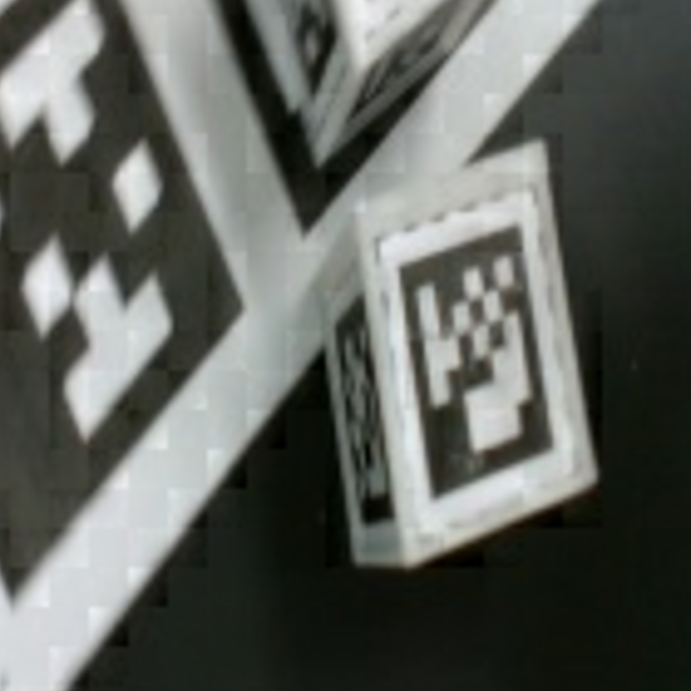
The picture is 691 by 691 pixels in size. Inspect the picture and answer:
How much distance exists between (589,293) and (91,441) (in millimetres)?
95

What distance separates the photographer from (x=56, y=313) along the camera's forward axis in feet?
0.428

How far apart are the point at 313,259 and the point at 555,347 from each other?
0.045 meters

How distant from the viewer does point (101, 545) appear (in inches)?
5.07

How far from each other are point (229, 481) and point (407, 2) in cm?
5.4

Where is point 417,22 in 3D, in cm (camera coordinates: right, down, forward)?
(1.1, -2.8, 12.0)

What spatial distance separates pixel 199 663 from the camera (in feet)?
0.429

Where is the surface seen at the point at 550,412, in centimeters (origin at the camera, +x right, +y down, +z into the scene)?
(3.0, 0.6, 11.9)

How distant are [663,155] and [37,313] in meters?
0.122

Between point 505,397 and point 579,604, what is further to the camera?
point 579,604

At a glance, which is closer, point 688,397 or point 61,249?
point 61,249

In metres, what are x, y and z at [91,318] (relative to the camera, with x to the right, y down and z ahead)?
(-0.044, -0.003, 0.132)

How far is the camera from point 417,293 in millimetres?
116

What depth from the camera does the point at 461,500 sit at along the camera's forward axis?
0.114 m

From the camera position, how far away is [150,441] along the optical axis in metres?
0.132

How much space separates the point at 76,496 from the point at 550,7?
0.105 metres

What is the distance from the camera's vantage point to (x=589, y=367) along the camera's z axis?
0.503 feet

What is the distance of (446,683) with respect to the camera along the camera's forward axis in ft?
0.461

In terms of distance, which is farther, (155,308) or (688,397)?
(688,397)

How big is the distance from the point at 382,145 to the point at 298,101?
0.017 m

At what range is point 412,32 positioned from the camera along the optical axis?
4.80 inches
